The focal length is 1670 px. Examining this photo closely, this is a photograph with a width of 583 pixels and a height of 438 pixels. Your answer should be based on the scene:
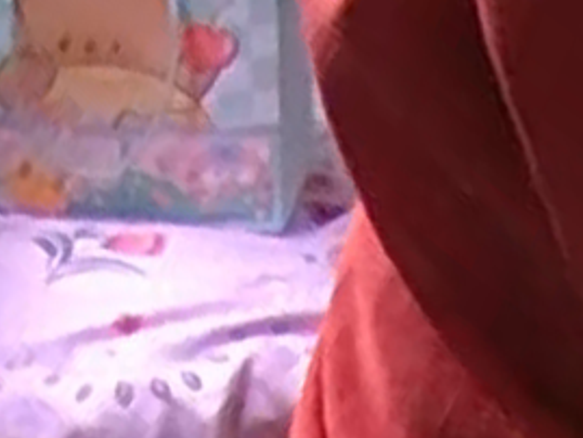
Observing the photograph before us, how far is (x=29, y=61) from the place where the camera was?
105.5cm

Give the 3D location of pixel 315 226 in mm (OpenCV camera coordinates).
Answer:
(16, 5, 1116)

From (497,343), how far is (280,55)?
80.4 centimetres

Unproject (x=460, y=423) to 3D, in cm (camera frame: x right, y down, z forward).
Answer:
(2.9, 3.5, 28.5)

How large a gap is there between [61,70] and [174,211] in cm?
12.2

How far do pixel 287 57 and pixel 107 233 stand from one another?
16.2cm

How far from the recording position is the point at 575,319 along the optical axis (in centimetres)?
24.9

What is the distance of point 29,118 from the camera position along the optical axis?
3.516 feet

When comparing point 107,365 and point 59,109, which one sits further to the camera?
point 59,109

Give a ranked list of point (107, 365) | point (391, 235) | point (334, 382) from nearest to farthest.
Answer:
1. point (391, 235)
2. point (334, 382)
3. point (107, 365)

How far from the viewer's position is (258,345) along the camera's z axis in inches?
38.32

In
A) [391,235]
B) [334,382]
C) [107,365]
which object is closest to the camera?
[391,235]

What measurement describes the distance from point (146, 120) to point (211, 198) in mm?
69

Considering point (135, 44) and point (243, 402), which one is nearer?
point (243, 402)

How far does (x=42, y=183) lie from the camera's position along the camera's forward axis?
42.77 inches

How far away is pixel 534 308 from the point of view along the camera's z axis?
0.836ft

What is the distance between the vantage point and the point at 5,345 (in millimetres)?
971

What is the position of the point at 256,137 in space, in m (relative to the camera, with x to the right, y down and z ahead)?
(-0.022, -0.052, 1.085)

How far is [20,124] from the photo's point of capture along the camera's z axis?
3.517 ft

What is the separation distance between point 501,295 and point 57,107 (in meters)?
0.837

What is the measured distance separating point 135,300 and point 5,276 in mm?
88

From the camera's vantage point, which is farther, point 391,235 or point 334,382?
point 334,382

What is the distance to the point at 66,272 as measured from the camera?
3.400 ft
